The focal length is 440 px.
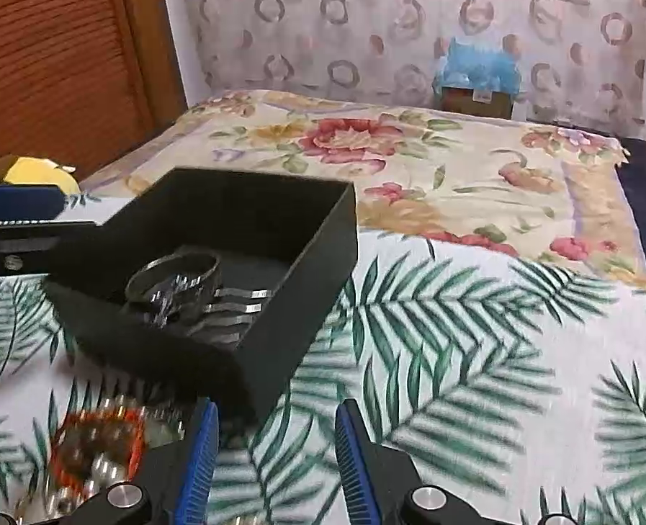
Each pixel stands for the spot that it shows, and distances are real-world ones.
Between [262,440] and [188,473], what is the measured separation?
109mm

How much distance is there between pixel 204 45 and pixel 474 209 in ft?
6.081

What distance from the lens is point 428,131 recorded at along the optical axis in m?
1.163

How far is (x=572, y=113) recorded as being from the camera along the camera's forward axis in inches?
66.47

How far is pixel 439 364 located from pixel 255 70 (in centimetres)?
218.8

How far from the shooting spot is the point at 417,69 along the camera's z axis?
1.874m

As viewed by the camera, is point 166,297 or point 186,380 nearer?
point 186,380

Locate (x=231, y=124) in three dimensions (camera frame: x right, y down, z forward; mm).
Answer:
(-259, -406, 1238)

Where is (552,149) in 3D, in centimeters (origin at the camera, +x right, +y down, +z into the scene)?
(62.3, -31.4, 106.5)

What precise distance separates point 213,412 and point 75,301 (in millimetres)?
118

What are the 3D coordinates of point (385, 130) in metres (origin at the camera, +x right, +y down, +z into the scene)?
(0.176, -0.364, 1.183)

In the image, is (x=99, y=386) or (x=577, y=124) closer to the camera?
(x=99, y=386)

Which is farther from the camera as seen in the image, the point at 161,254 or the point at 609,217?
the point at 609,217

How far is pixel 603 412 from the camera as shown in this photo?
176 mm

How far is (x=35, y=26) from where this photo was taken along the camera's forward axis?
2.701 ft

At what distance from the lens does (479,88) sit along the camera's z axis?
1.687m

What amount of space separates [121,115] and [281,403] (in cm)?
126.6

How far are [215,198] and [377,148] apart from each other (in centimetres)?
87.9

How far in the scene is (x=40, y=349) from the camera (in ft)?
0.780

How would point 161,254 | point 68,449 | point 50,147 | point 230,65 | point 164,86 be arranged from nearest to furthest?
point 68,449 → point 161,254 → point 50,147 → point 164,86 → point 230,65

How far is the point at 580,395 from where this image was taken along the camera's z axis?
0.186 meters

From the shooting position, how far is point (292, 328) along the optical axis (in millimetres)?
198

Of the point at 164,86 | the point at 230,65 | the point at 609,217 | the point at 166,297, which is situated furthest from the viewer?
the point at 230,65
